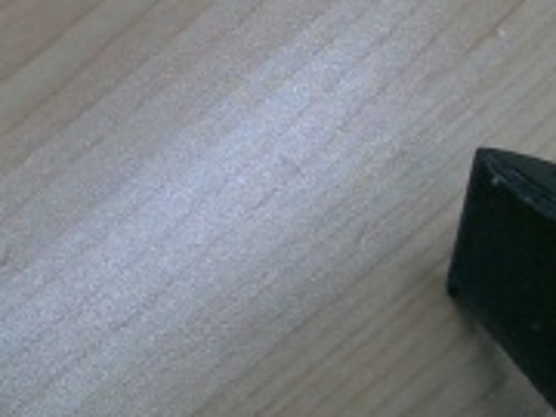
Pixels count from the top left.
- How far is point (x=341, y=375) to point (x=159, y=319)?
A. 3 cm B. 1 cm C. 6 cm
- A.
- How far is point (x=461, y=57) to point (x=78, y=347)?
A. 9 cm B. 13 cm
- A.
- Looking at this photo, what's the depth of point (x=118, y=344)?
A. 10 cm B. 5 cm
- A.
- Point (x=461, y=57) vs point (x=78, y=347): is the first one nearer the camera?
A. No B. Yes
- A.
